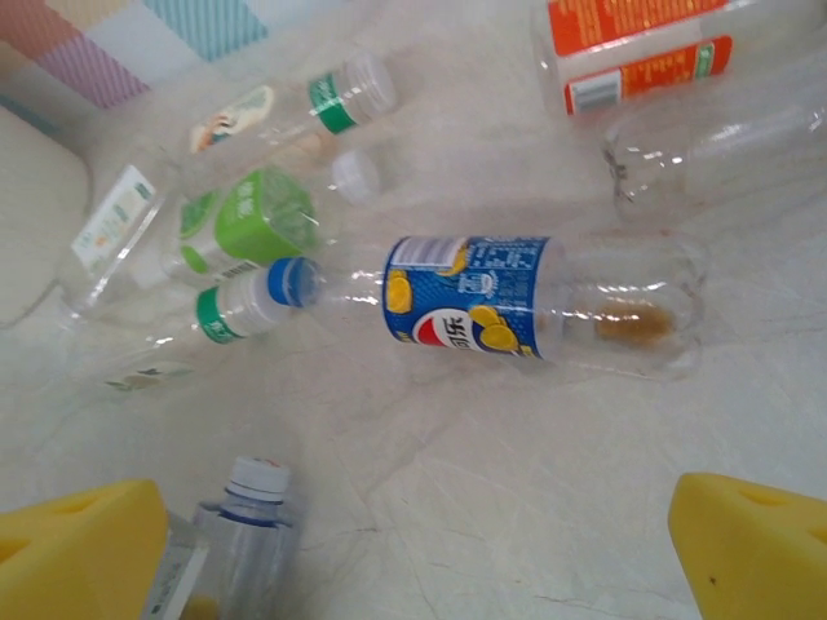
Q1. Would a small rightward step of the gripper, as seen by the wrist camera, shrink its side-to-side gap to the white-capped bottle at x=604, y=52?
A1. yes

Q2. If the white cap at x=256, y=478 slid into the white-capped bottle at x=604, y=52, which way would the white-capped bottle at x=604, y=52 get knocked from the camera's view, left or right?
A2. right

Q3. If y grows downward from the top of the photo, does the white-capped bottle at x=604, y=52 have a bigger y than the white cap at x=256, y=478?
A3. no

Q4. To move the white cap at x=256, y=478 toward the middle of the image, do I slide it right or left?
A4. right

